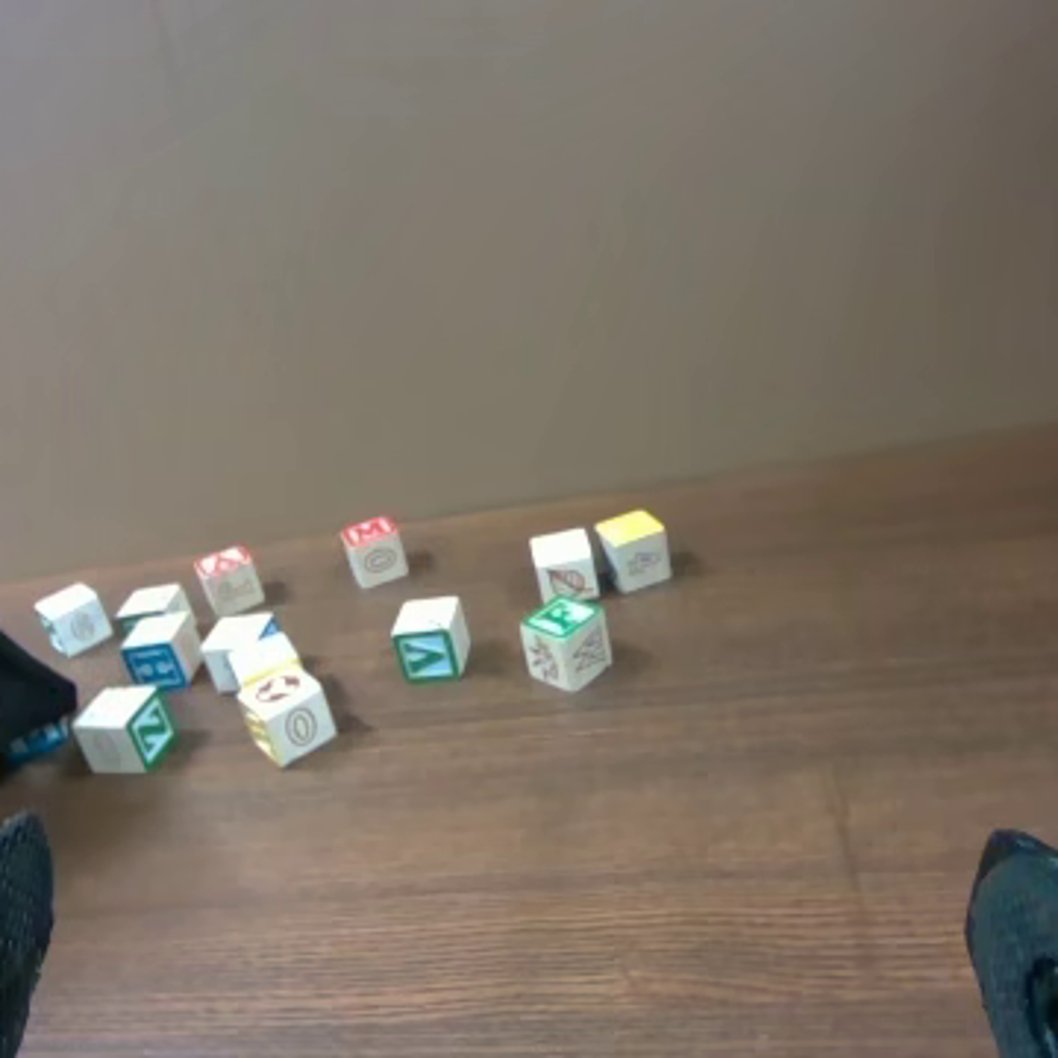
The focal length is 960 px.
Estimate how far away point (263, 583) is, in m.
0.609
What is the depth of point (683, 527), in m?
0.560
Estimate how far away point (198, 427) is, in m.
0.635
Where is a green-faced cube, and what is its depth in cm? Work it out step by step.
Location: (562, 633)
Endpoints: (565, 601), (565, 689)
Size in pixels = 689 - 601 = 88 px
True size: about 4.0 cm
Distance = focal length * true size / size in pixels = 960 * 4.0 / 88 = 43.6 cm
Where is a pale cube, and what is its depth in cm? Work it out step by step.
Location: (124, 724)
Endpoints: (74, 728), (174, 728)
Size in pixels = 174 - 74 = 100 px
True size: about 4.4 cm
Distance = focal length * true size / size in pixels = 960 * 4.4 / 100 = 42.2 cm
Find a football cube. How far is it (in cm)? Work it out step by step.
Location: (157, 648)
Endpoints: (121, 650), (198, 650)
Size in pixels = 198 - 121 = 77 px
True size: about 3.9 cm
Distance = focal length * true size / size in pixels = 960 * 3.9 / 77 = 48.6 cm
